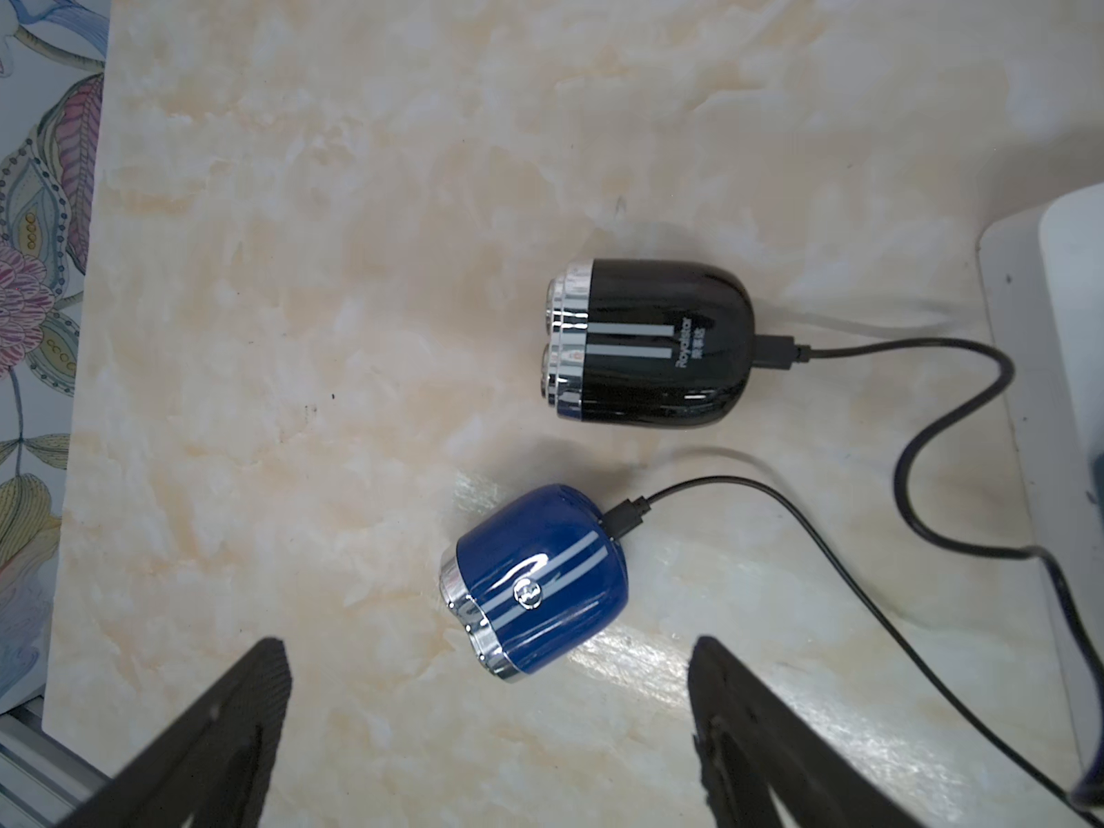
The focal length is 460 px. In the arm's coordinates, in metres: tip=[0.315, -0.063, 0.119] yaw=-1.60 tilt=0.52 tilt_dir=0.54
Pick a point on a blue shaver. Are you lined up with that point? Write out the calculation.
Blue shaver: pixel (541, 579)
Where the gripper would land: (552, 545)
Gap right in the picture ~ -0.004 m
Gap up in the picture ~ -0.011 m
Picture right, in the arm's axes = (cos(yaw), sin(yaw)) = (cos(-1.60), sin(-1.60)) = (-0.029, -1.000)
Picture up, in the arm's axes = (-sin(yaw), cos(yaw)) = (1.000, -0.029)
Move = gap right * picture right + gap up * picture up = -0.004 * (-0.029, -1.000) + (-0.011) * (1.000, -0.029) = (-0.011, 0.004) m
New position = tip + move = (0.315, -0.063) + (-0.011, 0.004) = (0.304, -0.059) m
Distance to move = sqrt((-0.011)**2 + 0.004**2) = 0.012 m
Lined up (within 0.02 m)? 0.012 < 0.02, so yes
